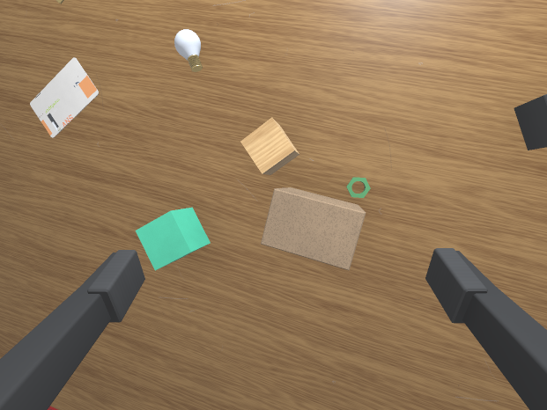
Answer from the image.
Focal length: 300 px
Along the camera's viewing axis, the block seen at (x=172, y=237) is 288 mm out.
Along the camera's viewing axis, the bulb seen at (x=189, y=47) is 295 mm out.
Along the camera's viewing axis, the box seen at (x=314, y=226) is 219 mm out.
Along the camera's viewing axis, the cube seen at (x=269, y=147) is 270 mm out.
Along the camera's viewing axis, the card seen at (x=63, y=98) is 355 mm out.
